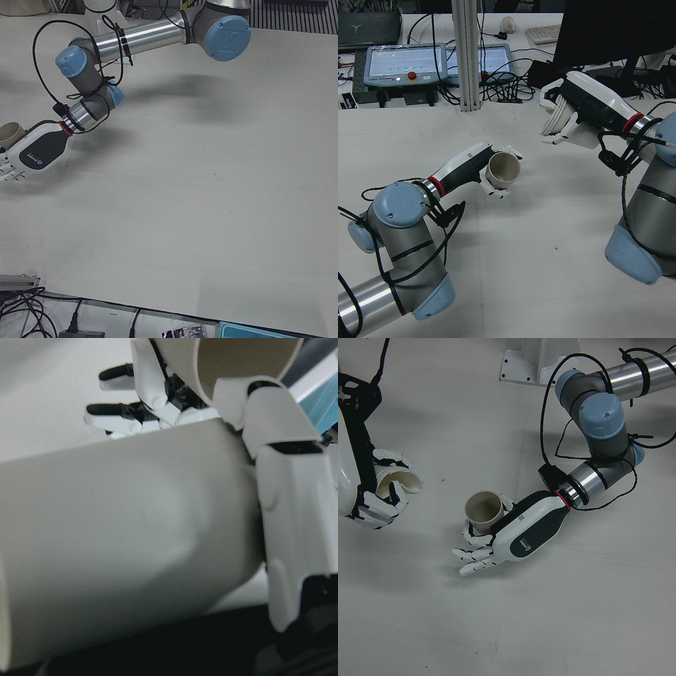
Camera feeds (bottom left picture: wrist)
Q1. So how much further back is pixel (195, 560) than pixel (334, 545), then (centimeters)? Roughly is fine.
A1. about 2 centimetres

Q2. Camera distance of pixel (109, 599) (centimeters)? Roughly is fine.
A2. about 10 centimetres

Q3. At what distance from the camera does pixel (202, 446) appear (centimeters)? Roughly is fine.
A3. about 12 centimetres

